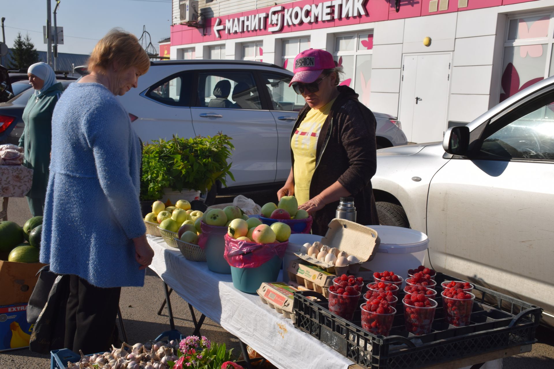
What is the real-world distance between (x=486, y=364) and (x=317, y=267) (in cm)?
75

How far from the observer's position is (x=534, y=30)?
1052 centimetres

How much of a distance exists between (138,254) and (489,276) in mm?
2379

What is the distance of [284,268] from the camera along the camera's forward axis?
7.44 ft

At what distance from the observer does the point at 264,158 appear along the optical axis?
703 cm

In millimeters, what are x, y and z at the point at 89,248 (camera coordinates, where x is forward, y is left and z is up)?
(2287, 871, -298)

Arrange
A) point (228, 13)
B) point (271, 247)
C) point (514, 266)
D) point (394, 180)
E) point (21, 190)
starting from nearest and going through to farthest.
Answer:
point (271, 247)
point (514, 266)
point (394, 180)
point (21, 190)
point (228, 13)

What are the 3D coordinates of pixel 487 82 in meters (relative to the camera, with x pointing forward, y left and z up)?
(11.12, -4.76, 2.31)

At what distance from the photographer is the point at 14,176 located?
191 inches

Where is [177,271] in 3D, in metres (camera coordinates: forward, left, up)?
(2.73, 0.55, -0.48)

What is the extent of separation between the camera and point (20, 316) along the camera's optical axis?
132 inches

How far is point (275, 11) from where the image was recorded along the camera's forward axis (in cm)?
1716

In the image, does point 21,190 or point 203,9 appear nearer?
point 21,190

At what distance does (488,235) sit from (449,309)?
5.92ft

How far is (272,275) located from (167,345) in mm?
633

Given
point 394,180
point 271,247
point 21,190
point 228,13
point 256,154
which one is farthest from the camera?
point 228,13

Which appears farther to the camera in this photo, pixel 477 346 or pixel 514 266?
pixel 514 266

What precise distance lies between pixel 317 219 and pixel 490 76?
9.44 meters

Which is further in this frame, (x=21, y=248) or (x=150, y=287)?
(x=150, y=287)

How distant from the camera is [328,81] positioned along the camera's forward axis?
3041mm

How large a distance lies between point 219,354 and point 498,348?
1083mm

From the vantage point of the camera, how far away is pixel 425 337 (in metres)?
1.61

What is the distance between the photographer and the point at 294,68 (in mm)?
3125
